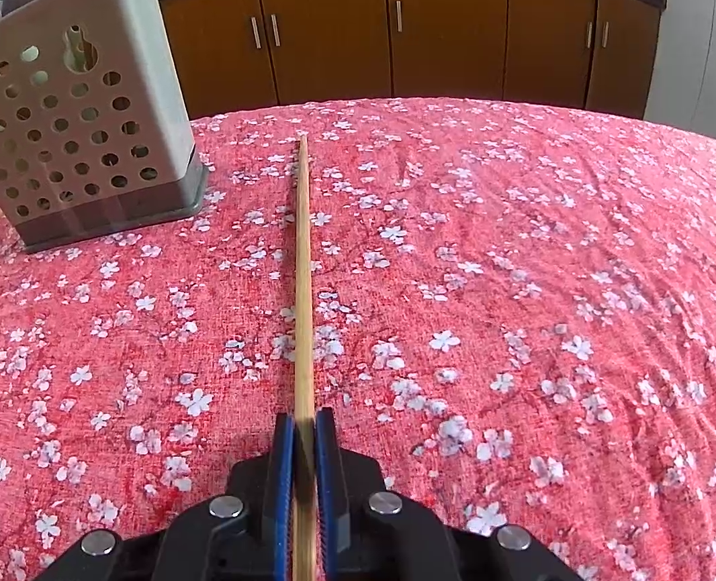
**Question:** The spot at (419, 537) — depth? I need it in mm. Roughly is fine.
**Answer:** Approx. 60 millimeters

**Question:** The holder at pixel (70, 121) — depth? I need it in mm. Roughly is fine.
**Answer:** Approx. 149 millimeters

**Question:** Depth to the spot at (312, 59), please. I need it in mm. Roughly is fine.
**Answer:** Approx. 1102 millimeters

